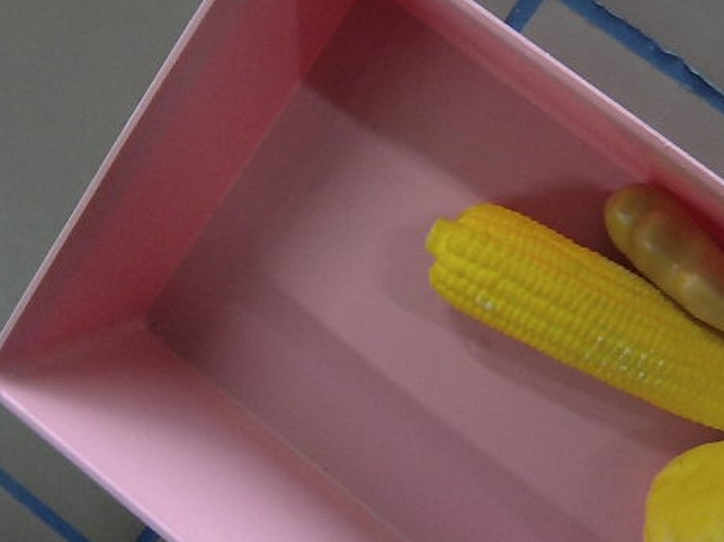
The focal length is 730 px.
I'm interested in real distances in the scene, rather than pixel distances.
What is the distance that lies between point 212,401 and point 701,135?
0.28m

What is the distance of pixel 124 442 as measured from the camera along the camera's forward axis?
0.33m

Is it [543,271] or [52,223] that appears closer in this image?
[543,271]

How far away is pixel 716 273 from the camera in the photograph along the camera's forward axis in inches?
11.20

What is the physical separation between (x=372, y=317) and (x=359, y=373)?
31mm

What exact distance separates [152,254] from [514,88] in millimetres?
193

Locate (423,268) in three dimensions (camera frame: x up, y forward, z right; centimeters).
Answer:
(0.1, 36.3, 3.1)

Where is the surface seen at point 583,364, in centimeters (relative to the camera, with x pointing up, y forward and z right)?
(-4.0, 30.9, 9.5)

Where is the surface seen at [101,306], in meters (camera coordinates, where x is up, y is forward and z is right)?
(-0.016, 0.358, -0.124)

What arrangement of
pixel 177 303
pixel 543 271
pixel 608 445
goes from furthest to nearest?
pixel 177 303 > pixel 608 445 > pixel 543 271

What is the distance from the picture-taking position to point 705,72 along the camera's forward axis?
31.7 cm

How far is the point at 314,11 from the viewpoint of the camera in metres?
0.33

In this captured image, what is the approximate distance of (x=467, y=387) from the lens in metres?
0.37

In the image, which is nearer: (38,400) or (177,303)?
(38,400)

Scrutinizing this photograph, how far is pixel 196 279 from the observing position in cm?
39.6

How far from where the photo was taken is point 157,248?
36.4 cm

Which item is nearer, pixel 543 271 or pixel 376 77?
pixel 543 271

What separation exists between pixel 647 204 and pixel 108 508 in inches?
13.47

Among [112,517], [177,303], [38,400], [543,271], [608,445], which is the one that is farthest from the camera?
[112,517]

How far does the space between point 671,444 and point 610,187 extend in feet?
0.42

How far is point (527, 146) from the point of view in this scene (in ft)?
1.12

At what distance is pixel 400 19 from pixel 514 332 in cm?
16.0

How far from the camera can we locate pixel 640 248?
0.978 ft
